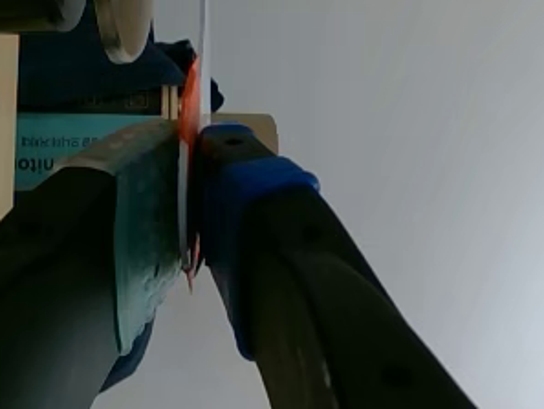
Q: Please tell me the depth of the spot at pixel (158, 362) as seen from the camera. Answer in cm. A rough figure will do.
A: 161
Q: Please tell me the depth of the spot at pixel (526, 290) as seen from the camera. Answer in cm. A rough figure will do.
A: 149
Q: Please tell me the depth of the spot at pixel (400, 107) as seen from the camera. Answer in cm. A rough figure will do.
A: 118
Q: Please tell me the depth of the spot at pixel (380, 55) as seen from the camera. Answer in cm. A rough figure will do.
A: 111
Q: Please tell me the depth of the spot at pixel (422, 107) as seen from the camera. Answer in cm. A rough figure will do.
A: 118
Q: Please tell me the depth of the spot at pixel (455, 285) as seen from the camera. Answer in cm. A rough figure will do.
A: 147
